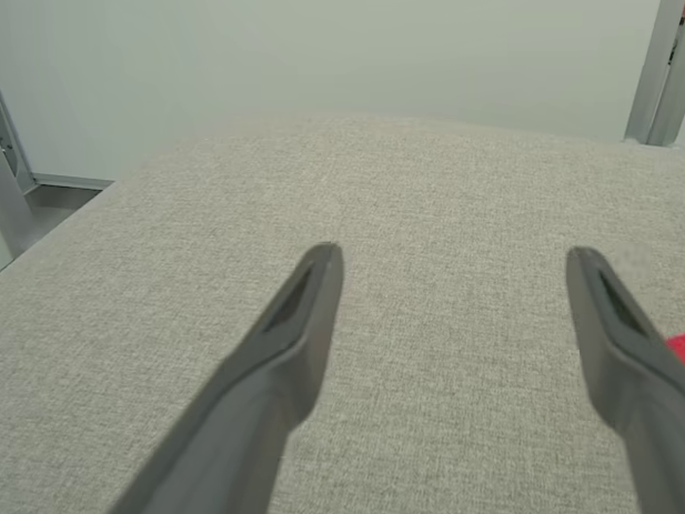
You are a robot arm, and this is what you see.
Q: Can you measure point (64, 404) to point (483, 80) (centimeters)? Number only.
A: 64.0
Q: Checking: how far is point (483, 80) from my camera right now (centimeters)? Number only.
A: 71.7
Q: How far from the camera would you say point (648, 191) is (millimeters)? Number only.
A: 341
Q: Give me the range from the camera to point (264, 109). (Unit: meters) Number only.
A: 0.826
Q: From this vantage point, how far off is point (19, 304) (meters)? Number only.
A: 0.303
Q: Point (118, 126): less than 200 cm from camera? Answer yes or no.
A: yes
